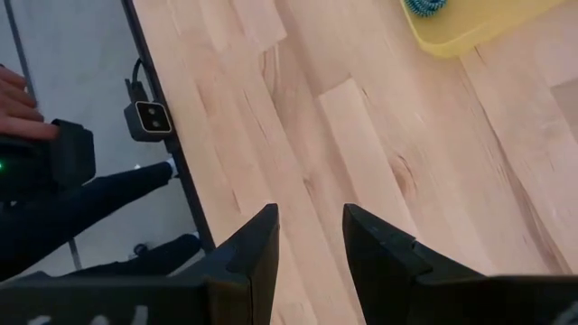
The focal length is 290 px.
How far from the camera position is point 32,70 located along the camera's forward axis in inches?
77.74

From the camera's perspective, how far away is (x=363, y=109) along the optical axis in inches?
11.89

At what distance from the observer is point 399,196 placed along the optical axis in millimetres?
292

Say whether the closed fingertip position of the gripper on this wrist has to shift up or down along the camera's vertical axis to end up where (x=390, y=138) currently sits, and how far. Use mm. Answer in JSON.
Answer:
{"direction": "up", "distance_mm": 45}

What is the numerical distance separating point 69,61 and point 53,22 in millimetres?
311

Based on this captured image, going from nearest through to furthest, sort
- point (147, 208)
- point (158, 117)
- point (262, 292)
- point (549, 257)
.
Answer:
point (262, 292) → point (549, 257) → point (158, 117) → point (147, 208)

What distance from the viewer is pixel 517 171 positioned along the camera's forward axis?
252 millimetres

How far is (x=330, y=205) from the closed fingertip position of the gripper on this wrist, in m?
0.217

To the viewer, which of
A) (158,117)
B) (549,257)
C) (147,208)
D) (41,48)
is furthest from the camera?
(41,48)

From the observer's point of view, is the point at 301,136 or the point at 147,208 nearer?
the point at 301,136

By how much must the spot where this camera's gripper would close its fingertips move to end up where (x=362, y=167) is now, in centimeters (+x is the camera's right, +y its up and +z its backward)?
(6.9, 1.6, -19.6)

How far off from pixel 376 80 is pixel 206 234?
28.3 centimetres

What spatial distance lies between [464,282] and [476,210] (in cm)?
26.4

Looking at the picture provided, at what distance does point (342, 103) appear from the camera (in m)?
0.311

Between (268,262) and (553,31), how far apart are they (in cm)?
30.7

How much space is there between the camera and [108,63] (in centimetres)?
165.8

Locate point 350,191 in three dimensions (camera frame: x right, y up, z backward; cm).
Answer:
(6.8, -2.9, -31.1)

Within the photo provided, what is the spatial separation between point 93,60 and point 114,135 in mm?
481

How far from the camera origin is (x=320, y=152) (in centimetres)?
32.3

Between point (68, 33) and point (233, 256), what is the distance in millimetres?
2351

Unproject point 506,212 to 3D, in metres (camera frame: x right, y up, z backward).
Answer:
(0.194, -0.042, -0.256)

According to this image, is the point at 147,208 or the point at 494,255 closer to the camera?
the point at 494,255

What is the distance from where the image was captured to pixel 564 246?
0.240 m

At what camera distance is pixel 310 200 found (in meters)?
0.330

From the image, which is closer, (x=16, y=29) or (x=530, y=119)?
(x=530, y=119)

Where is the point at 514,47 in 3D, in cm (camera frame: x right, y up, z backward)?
(19.6, 10.1, -24.9)

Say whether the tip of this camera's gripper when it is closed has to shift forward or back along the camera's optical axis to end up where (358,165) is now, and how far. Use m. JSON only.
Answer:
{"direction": "forward", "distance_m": 0.197}
